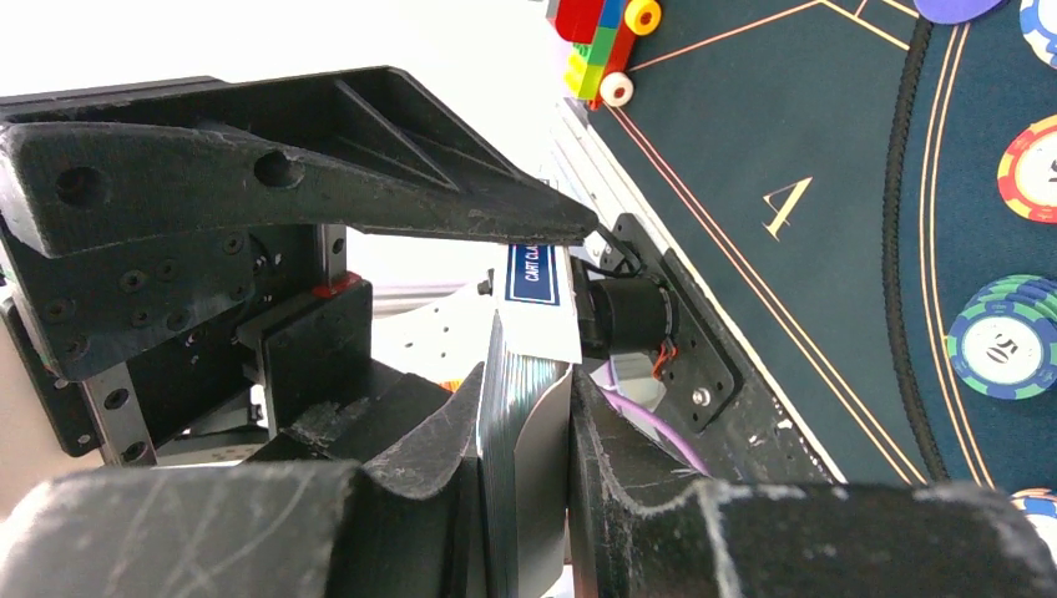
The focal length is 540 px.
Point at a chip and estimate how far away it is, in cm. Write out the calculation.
Position in the image: (1028, 161)
Endpoints: (1027, 128), (1027, 218)
Size in the image = 218 − 128 = 90 px
Physical size ≈ 3.5 cm
Distance from the camera = focal length × physical size ÷ size in the image = 540 × 3.5 ÷ 90 = 21.0 cm
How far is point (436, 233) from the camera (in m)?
0.13
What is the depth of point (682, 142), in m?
0.43
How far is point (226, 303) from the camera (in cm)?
15.0
